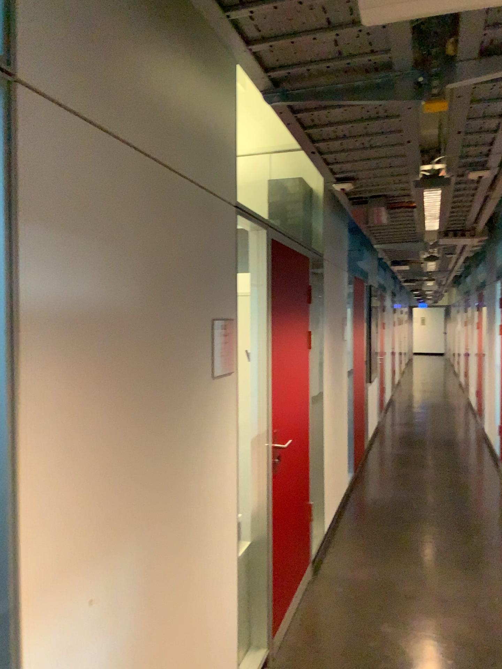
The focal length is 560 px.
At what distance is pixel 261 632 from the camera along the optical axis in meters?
2.81

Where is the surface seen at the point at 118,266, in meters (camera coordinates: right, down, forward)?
(-0.34, -0.15, 1.41)

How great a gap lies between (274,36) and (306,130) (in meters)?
0.50

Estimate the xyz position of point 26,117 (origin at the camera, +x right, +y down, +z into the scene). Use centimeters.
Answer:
(-43, -40, 107)

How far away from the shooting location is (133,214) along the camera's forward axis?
149cm

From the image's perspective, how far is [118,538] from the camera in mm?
1398

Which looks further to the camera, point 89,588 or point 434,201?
point 434,201

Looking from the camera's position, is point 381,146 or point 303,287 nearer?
point 381,146

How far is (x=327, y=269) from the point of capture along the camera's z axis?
14.9 feet

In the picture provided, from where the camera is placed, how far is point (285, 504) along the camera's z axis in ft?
10.6

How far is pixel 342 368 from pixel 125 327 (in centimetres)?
373

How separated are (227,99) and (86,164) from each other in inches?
43.9

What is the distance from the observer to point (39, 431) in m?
1.11

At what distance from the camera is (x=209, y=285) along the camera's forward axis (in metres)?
2.05

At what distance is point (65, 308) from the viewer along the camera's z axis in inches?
47.0

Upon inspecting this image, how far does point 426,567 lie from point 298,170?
3.03m

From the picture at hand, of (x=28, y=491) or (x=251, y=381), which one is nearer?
(x=28, y=491)

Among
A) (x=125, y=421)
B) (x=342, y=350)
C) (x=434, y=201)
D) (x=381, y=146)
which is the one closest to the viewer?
(x=125, y=421)

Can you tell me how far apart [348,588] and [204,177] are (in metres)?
2.75

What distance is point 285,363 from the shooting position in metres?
3.18

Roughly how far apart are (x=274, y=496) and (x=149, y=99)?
2.23 metres

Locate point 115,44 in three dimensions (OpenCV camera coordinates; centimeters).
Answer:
(-34, -70, 139)

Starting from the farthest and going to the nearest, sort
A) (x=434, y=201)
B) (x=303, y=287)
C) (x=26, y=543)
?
(x=303, y=287)
(x=434, y=201)
(x=26, y=543)
